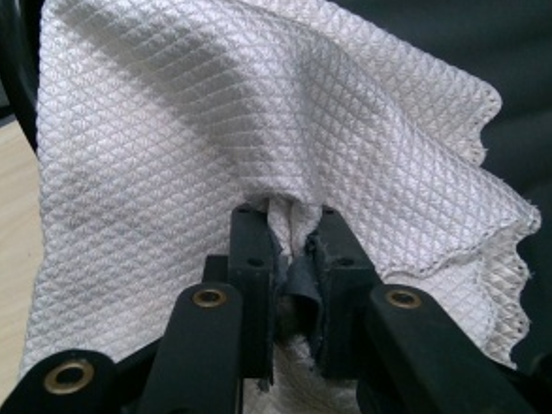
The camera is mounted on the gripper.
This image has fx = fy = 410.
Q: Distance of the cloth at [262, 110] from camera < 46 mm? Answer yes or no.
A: No
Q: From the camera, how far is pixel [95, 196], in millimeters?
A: 126 mm
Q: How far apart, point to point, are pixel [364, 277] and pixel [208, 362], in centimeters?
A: 3.8 cm
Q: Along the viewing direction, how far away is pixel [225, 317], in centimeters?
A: 6.8 cm
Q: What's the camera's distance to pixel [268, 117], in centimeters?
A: 10.0 cm
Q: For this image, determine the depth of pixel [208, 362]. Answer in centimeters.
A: 5.8 cm
